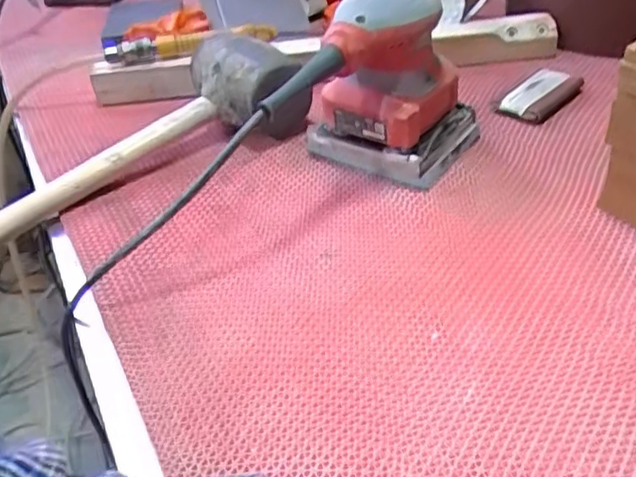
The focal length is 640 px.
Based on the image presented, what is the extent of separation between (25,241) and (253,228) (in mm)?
1336

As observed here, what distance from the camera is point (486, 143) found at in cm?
57.2

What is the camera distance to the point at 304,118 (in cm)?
59.9

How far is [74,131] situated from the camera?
0.718m

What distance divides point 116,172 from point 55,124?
20.7 cm

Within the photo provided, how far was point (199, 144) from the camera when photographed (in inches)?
23.70

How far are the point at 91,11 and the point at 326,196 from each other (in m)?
0.640

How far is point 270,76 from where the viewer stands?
22.26 inches

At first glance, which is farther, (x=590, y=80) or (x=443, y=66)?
(x=590, y=80)

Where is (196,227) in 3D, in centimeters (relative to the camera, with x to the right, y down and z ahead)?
(-9.5, -0.9, 50.7)

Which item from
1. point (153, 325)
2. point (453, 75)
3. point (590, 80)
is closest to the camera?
point (153, 325)

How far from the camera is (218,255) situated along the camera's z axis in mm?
479

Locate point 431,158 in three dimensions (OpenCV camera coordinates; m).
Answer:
(0.093, -0.065, 0.527)

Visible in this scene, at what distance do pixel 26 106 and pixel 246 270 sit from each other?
0.387 metres

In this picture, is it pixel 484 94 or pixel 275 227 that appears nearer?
pixel 275 227

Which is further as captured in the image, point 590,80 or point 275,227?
point 590,80

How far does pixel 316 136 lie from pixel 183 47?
8.68 inches

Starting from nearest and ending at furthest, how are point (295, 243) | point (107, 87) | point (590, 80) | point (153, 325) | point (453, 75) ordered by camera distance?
point (153, 325)
point (295, 243)
point (453, 75)
point (590, 80)
point (107, 87)

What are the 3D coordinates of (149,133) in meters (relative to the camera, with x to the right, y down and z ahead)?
(-0.149, -0.093, 0.572)

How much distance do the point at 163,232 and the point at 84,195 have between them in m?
0.107

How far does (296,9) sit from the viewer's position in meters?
0.819

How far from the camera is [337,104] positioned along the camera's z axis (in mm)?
542

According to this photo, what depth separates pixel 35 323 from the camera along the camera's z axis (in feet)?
5.092
